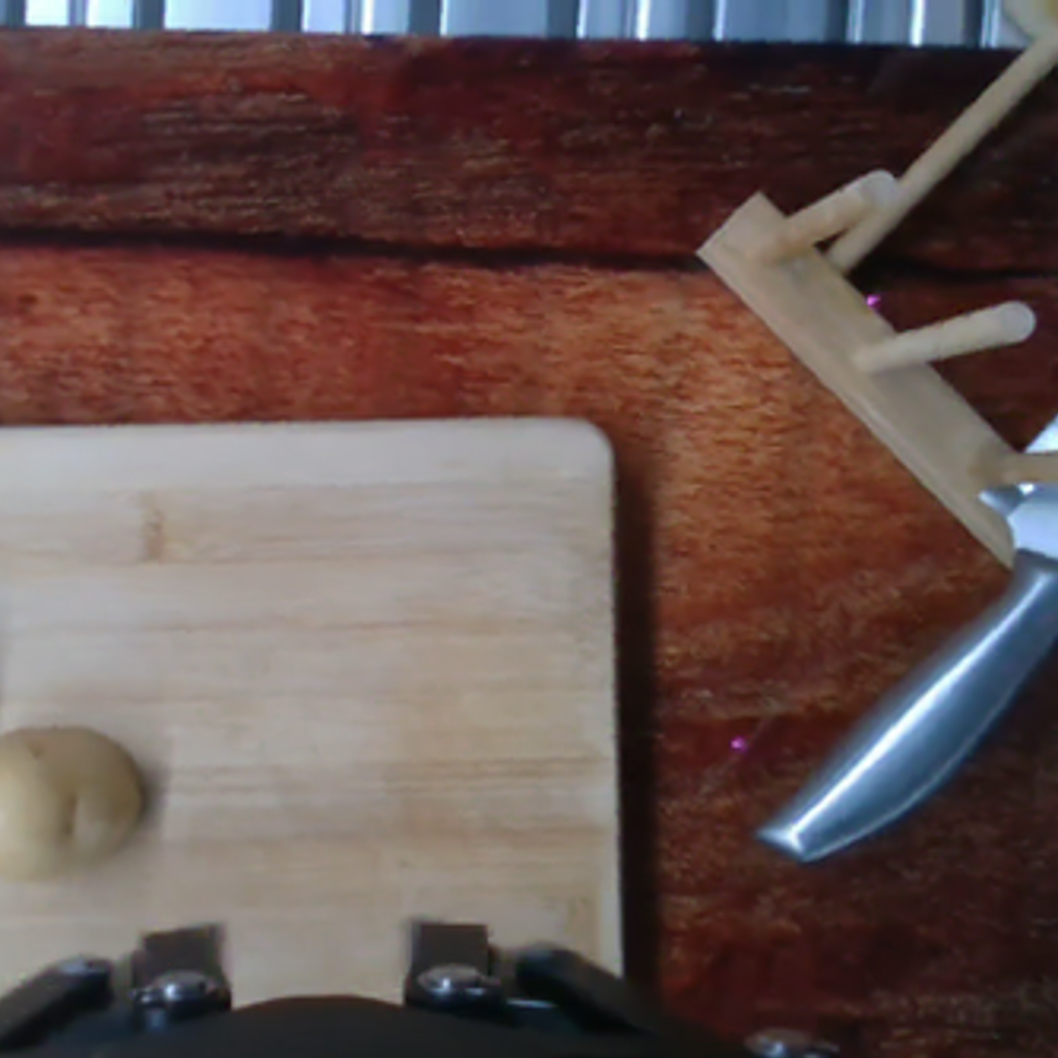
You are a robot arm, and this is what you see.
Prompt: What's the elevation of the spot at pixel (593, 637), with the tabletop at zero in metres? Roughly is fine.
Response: About 0.02 metres.

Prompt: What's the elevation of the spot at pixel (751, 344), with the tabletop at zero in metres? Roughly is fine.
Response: About 0.00 metres.

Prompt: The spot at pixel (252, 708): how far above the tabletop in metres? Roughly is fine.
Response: About 0.02 metres.

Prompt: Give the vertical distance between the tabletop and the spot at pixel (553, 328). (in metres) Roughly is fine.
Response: About 0.00 metres.

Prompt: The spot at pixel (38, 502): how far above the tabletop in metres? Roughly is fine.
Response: About 0.02 metres.

